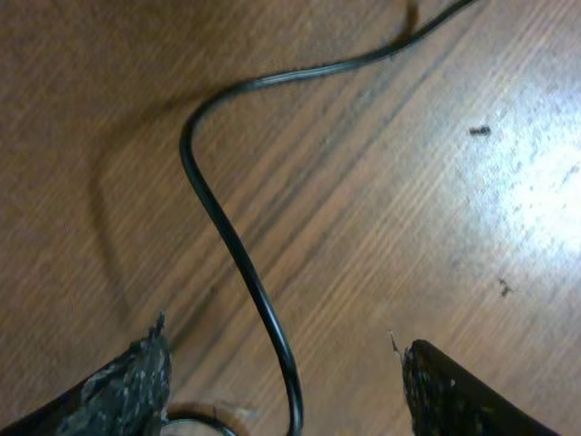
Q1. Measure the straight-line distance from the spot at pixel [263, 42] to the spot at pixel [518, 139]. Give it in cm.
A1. 10.4 centimeters

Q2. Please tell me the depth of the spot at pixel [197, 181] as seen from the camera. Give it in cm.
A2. 13.5 centimeters

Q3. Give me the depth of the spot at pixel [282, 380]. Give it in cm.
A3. 14.6 centimeters

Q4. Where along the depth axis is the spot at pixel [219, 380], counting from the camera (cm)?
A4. 14.3 centimeters

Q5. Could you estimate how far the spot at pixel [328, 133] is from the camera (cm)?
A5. 14.0 centimeters

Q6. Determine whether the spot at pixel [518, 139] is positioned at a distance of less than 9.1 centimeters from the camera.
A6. no

